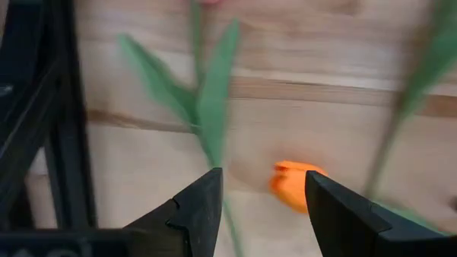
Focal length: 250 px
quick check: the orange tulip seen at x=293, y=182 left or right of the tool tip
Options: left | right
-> right
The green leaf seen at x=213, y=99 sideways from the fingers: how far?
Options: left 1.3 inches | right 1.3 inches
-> left 1.3 inches
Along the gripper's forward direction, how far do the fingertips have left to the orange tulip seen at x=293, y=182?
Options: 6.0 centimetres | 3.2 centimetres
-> 6.0 centimetres
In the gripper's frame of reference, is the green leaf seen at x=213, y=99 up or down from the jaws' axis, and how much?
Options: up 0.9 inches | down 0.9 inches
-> up 0.9 inches
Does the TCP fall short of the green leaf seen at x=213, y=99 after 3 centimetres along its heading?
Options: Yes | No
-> Yes
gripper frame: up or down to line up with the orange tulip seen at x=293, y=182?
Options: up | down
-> down
